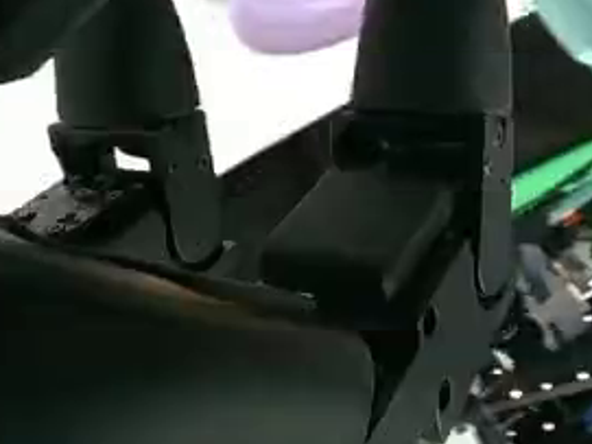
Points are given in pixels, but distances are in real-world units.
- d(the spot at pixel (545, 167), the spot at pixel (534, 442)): 425.8 centimetres.
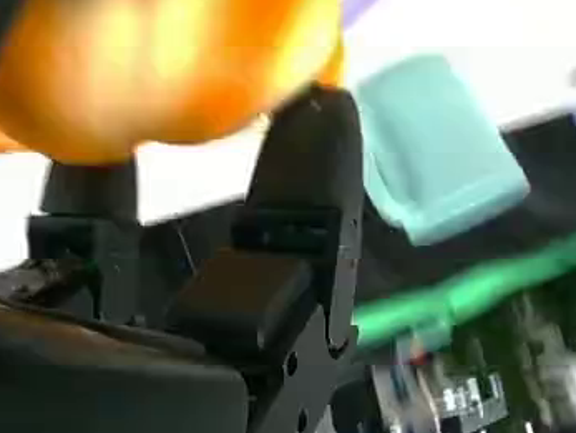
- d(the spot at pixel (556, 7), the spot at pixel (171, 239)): 53.3 centimetres.
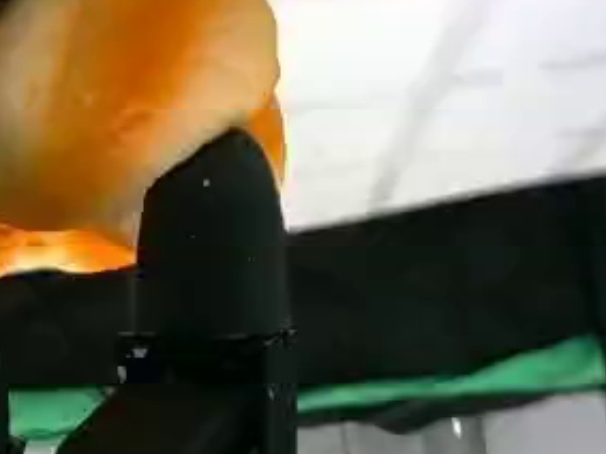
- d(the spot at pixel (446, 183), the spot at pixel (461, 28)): 18.8 centimetres.
